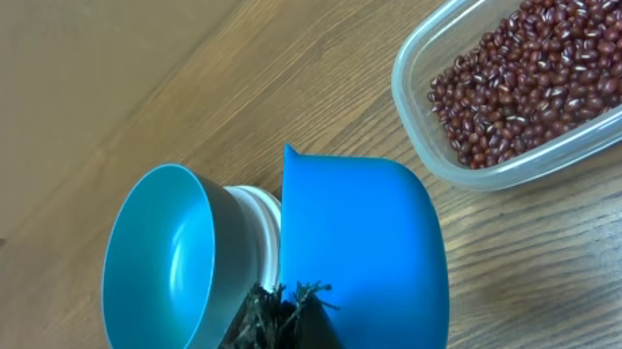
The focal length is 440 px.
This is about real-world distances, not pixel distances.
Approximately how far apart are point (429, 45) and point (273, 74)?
8.96 inches

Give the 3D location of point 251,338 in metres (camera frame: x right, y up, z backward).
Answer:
(-0.009, -0.026, -0.070)

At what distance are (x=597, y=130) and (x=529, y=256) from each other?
0.333 feet

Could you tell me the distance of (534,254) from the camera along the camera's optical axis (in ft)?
0.892

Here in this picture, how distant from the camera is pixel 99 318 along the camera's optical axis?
59.0 centimetres

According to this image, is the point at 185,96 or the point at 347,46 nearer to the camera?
the point at 347,46

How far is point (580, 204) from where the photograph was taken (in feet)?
0.860

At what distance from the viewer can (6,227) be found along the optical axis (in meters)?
0.879

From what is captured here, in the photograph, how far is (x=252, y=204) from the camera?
0.390m

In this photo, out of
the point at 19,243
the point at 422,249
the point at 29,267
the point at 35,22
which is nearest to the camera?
the point at 422,249

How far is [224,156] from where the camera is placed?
494mm

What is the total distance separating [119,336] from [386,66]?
0.327 meters

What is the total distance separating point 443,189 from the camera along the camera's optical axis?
12.58 inches

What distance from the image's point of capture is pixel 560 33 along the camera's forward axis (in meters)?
0.245

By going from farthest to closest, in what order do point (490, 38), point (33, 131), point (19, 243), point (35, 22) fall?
point (19, 243), point (33, 131), point (35, 22), point (490, 38)

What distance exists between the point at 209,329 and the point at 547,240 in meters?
0.227

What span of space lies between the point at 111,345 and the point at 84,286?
32.8cm

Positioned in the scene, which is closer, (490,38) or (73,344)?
(490,38)

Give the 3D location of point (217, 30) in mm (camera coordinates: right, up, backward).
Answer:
(-124, 192, -569)

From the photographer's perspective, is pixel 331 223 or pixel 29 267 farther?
pixel 29 267

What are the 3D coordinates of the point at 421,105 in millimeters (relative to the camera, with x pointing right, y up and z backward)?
(70, 44, -281)

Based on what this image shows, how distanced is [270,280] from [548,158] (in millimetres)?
227

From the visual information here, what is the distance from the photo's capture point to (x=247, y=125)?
0.480 m
